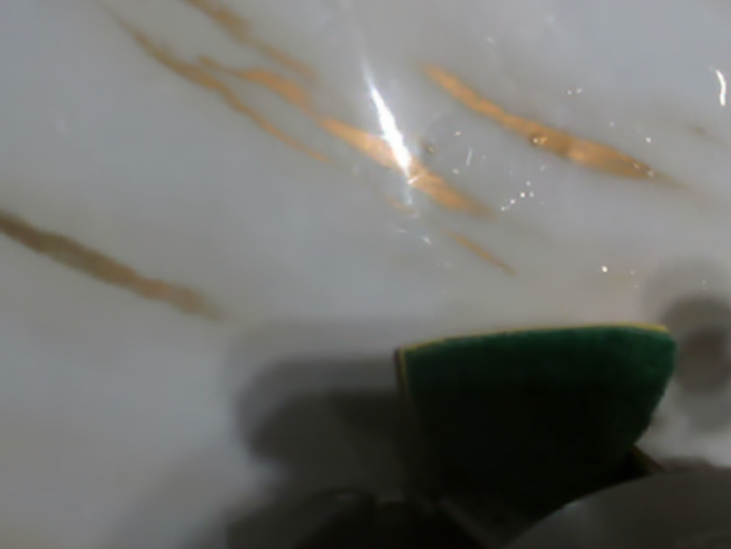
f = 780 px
Checking: how far is the veined slab at column 98, row 178 from my camera right now, in centimeters? Return JSON. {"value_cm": 20.6}
How far off is the veined slab at column 98, row 178 from the surface at column 375, row 241, in centimeters? Return JSON. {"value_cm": 7.4}
Work out how far the surface at column 172, row 363 is from the surface at column 491, row 62. Report lengths in centimeters. Return JSON. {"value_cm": 11.6}
Does the surface at column 601, row 112 sit beyond the 40 centimetres mark from the camera? Return JSON. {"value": false}
What's the depth to the surface at column 491, row 62, in centimeters? Return JSON. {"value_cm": 20.7}
The surface at column 172, row 363 — depth, in centimeters? Return JSON. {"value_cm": 20.8}
Distance from the surface at column 613, row 215 to the surface at column 702, row 209, in centimeters? Return JSON. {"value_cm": 2.5}
